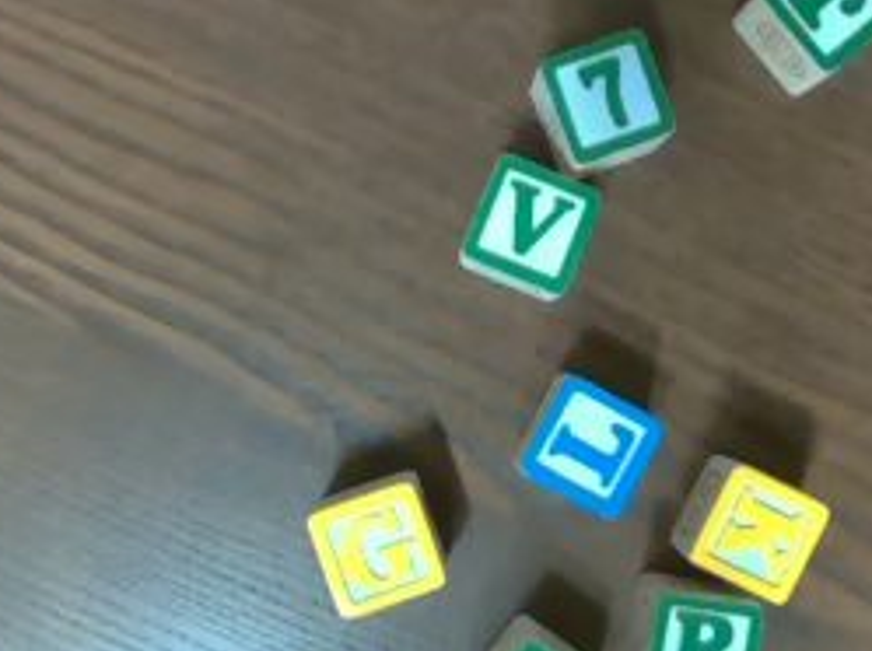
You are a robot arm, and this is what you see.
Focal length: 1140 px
the green-framed cube @ (534, 222) width across: 31 mm
estimated width of the yellow-faced cube @ (372, 533): 31 mm
distance from camera to the yellow-faced cube @ (372, 533): 304 mm
